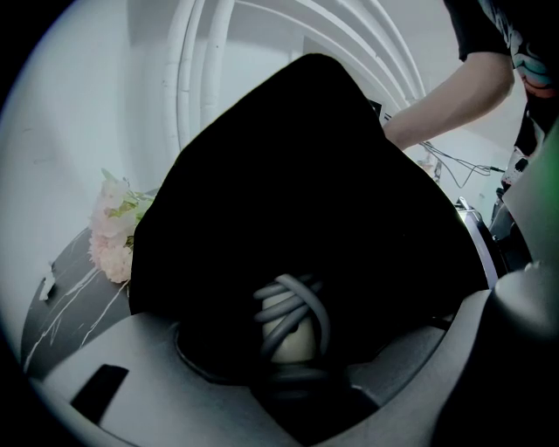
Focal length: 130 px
Q: How far from the camera would you say the spot at (214, 114) is? Spell it out.
A: Forty-seven centimetres
Q: How far from the camera would you say the spot at (167, 152) is? Spell it out.
A: Forty-four centimetres
Q: How far from the camera would you say the spot at (171, 146) is? Spell it out.
A: Forty-three centimetres
Q: Find the distance between the spot at (171, 146) and the spot at (214, 114). Spell it out.
A: Twenty-four centimetres
